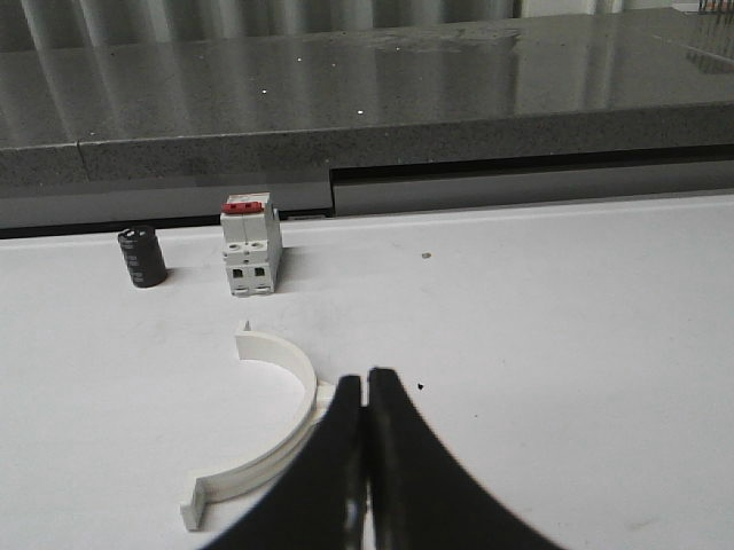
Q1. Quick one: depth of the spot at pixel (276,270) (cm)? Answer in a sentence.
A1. The spot at pixel (276,270) is at a depth of 50.0 cm.

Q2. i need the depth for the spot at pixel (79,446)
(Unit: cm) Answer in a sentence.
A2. The range from the camera to the spot at pixel (79,446) is 34.1 cm.

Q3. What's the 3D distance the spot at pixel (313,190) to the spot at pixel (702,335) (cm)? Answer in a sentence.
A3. The spot at pixel (313,190) and the spot at pixel (702,335) are 36.5 cm apart.

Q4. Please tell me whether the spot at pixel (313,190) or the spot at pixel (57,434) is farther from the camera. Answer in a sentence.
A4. Between the spot at pixel (57,434) and the spot at pixel (313,190), the one that lies farther from the camera is the spot at pixel (313,190).

